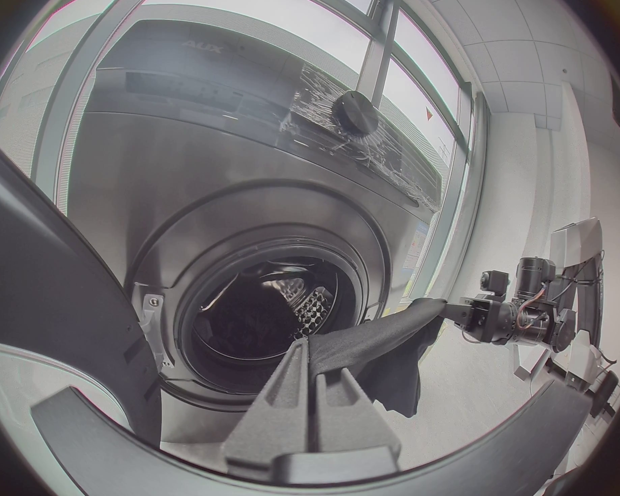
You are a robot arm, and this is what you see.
Input: Of point (395,175) and point (391,267), which lies nearer to the camera? Reply in plain English.
Output: Point (395,175) is nearer the lens.
Input: Of point (312,275) and point (155,255), which lies nearer to the camera? Reply in plain English.
Output: Point (155,255) is nearer the lens.
Input: Of point (392,146) and point (331,96), which lies nearer to the camera? Reply in plain English.
Output: Point (331,96) is nearer the lens.
Input: what depth is point (350,204) at
Reply in plain English.
Output: About 22.8 cm.
Input: How far from point (392,146) is point (395,175)? Reply in plain English.
Output: ~4.5 cm
